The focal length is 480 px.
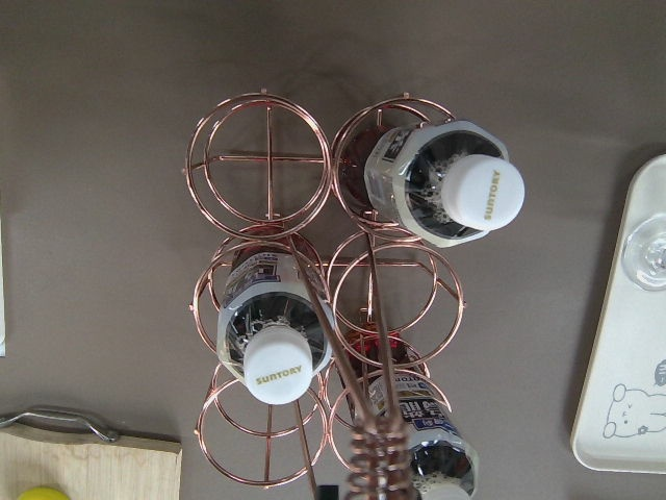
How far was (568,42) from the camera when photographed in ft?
1.25

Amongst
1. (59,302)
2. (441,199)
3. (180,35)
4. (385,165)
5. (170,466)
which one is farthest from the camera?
(170,466)

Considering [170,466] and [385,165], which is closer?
[385,165]

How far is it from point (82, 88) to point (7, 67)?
5.9cm

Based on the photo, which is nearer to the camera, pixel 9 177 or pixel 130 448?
pixel 9 177

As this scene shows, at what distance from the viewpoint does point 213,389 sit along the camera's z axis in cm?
45.1

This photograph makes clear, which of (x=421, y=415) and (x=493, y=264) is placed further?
(x=493, y=264)

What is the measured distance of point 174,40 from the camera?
375 mm

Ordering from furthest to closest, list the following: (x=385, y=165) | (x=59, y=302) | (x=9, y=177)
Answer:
(x=59, y=302) > (x=9, y=177) > (x=385, y=165)

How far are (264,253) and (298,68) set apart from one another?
0.502 ft

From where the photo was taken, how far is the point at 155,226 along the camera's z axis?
1.355ft

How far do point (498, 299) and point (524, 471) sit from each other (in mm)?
188

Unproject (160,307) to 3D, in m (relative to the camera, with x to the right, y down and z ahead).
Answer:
(-0.154, 0.049, 0.432)

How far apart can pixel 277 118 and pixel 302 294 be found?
18.7 cm

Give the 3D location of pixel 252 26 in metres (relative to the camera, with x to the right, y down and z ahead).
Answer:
(-0.063, -0.174, 0.373)

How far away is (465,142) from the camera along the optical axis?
0.23 metres

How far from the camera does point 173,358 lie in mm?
445

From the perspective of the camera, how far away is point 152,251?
41.9 cm

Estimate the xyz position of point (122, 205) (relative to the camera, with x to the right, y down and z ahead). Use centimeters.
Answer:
(-17.8, -4.0, 40.8)

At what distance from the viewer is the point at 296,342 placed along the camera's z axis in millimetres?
216

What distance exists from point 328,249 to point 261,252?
88 millimetres

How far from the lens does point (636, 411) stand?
0.47 metres

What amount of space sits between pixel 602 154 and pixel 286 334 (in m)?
0.33
